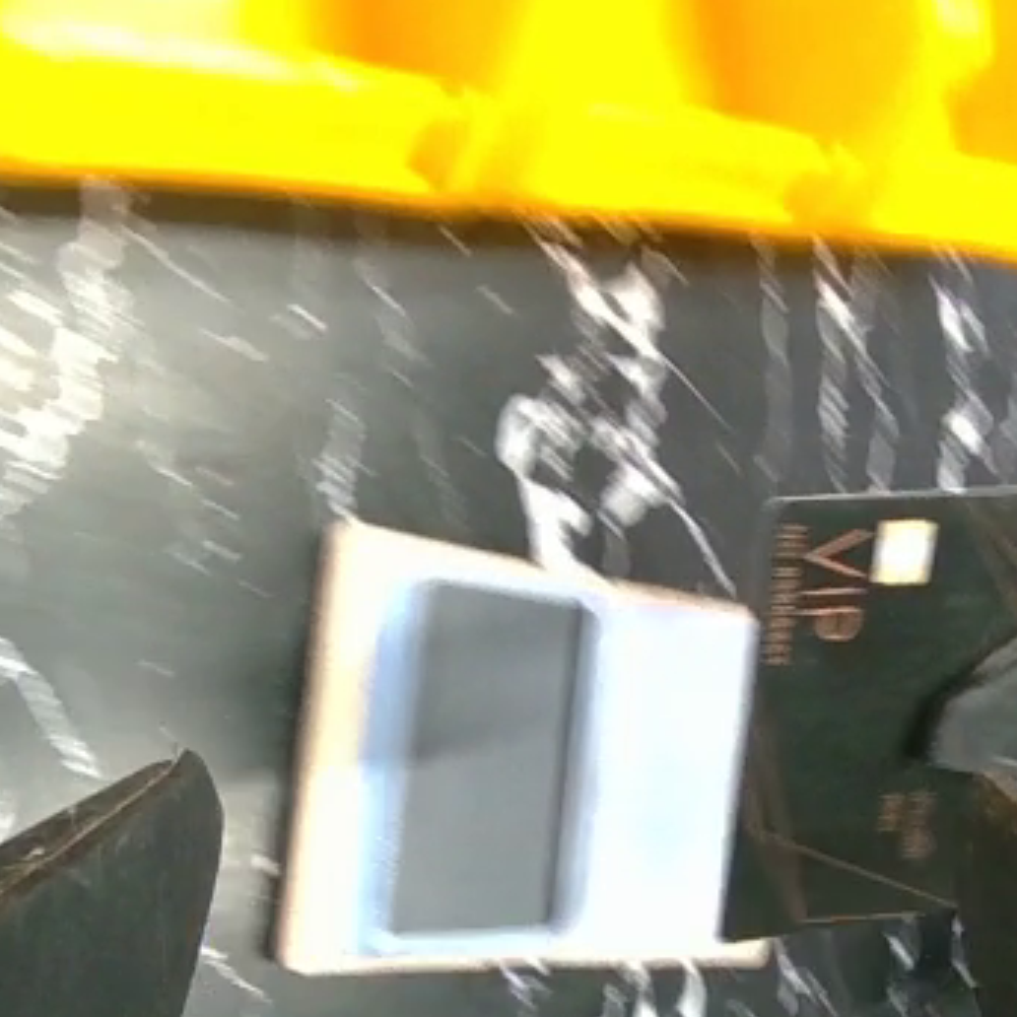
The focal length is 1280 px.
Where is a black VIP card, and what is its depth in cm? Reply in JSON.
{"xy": [900, 572], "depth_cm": 21.5}
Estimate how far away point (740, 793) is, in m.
0.23
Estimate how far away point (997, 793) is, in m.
0.14
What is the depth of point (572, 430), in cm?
34.8
